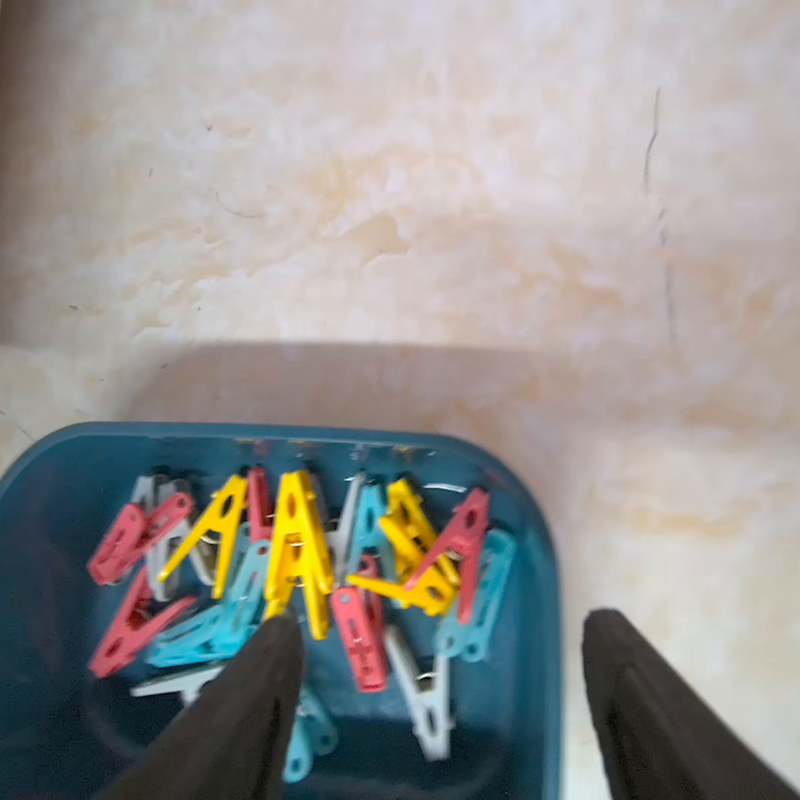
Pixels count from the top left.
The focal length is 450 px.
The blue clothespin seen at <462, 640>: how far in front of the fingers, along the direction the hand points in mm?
roughly 78 mm
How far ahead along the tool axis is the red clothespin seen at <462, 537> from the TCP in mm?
roughly 96 mm
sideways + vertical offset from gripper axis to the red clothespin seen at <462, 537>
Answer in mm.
11 mm to the right; 60 mm down
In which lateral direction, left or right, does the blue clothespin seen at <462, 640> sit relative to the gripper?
right
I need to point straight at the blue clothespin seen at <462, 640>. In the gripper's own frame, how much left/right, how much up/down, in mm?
12 mm to the right; 102 mm down
